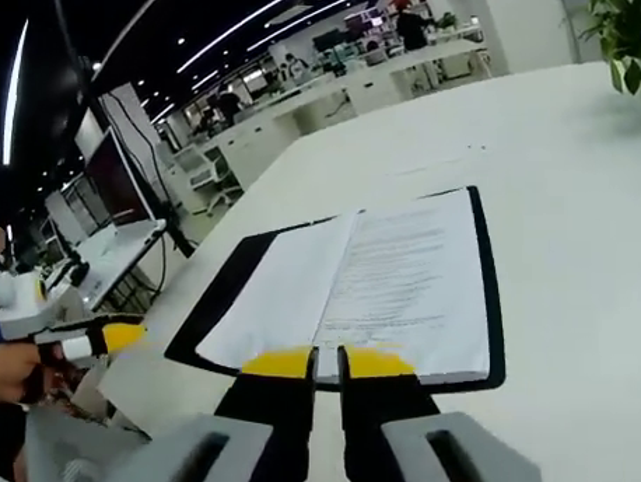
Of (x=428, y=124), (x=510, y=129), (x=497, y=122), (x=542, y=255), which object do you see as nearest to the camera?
(x=542, y=255)

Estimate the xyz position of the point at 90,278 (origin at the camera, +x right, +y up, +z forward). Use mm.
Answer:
(-591, -108, 589)

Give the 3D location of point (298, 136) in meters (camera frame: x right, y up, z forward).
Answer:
(-0.228, 1.088, 2.953)

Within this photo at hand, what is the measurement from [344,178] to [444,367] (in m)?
0.517

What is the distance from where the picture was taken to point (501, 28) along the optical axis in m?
1.671

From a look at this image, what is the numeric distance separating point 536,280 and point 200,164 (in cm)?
344.4

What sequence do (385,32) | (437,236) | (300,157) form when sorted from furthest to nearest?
(385,32), (300,157), (437,236)

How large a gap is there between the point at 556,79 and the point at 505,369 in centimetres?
94.5

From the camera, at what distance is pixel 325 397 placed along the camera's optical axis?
0.268 metres

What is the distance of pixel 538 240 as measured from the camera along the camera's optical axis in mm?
281

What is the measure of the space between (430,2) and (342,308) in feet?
23.105

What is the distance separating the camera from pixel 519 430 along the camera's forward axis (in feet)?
0.505

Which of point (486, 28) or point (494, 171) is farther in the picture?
point (486, 28)

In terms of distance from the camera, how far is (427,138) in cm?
65.0

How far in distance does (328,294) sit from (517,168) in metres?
0.365

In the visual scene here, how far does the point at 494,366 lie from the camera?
20.9 centimetres

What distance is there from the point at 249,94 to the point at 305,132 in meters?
2.933

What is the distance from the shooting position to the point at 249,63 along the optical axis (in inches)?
204.34

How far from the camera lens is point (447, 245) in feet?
1.110

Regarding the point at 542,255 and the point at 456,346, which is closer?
the point at 456,346

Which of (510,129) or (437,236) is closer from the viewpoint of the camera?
(437,236)

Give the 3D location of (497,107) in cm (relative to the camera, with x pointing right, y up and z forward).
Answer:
(46.9, 34.4, 61.9)

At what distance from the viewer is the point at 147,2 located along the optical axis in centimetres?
196.4
